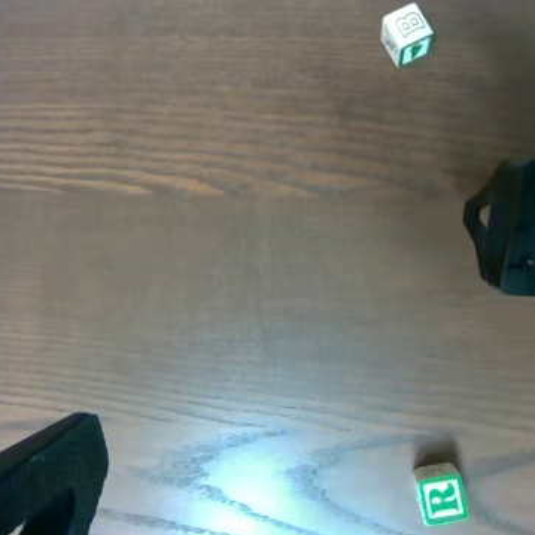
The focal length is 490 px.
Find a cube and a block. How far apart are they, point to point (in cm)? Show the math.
Cube: at (406, 30), depth: about 37.2 cm
Block: at (443, 498), depth: about 31.7 cm
Gap across the image: about 33.5 cm
Depth gap = 37.2 - 31.7 = 5.5 cm
Total distance = sqrt(gap across the image^2 + depth gap^2) = sqrt(33.5^2 + 5.5^2) = 33.9 cm
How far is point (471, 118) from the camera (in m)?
0.390
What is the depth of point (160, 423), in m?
0.369
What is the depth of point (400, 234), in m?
0.379
